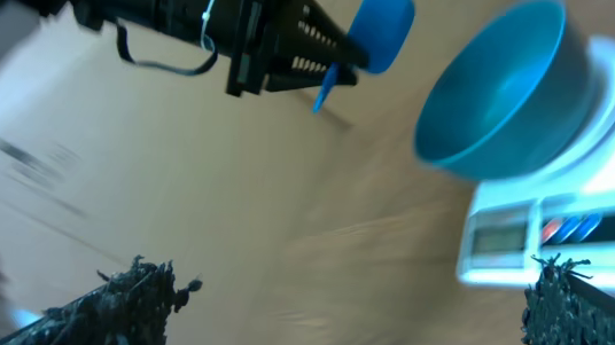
Seen through the front of a slide of this image, which side holds the scale at 574,211, right or left?
Answer: right
Which way must the camera pan, right or left, for the round deep blue plastic bowl at 521,122 to leave the frame without ever passing the middle?
Answer: left
